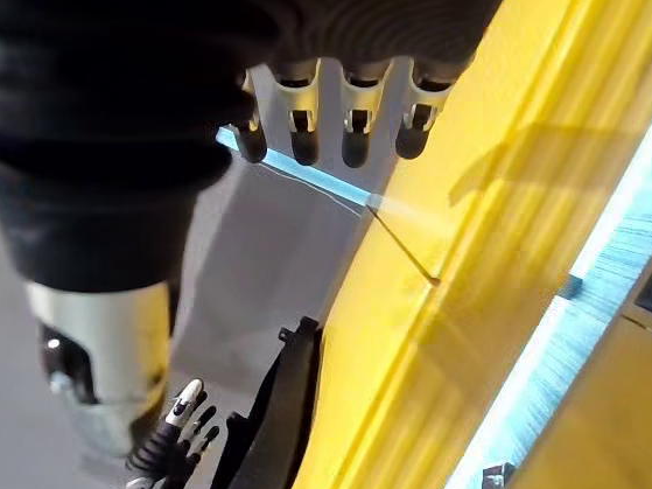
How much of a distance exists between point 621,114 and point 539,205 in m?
0.045

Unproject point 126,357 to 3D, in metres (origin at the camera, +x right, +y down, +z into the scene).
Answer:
(-0.040, 0.023, 0.073)

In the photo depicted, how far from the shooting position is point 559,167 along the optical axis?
0.495 ft

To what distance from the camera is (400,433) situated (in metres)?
0.179

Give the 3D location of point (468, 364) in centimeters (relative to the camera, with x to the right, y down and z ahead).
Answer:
(6.5, 5.5, 17.0)

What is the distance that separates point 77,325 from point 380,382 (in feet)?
0.464

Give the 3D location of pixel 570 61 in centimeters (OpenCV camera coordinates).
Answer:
(9.1, -6.8, 14.1)

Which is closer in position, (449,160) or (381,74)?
(381,74)

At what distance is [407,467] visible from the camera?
0.183 m

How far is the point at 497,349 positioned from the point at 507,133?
0.094m

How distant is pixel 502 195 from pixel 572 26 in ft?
0.212

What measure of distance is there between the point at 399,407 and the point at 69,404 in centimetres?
14.0

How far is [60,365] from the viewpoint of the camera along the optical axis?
7.2 centimetres

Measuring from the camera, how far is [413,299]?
17.5cm

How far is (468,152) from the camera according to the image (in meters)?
0.190

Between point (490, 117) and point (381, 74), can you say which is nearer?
point (381, 74)

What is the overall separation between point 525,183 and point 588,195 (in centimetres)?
2.6

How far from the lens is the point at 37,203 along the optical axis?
2.20 inches

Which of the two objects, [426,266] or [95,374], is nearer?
[95,374]

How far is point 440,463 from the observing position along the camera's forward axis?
183 mm

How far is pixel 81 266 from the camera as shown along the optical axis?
60mm

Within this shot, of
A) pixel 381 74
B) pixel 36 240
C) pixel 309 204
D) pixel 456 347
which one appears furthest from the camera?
pixel 309 204

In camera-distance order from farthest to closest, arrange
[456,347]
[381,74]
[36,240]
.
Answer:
[456,347]
[381,74]
[36,240]
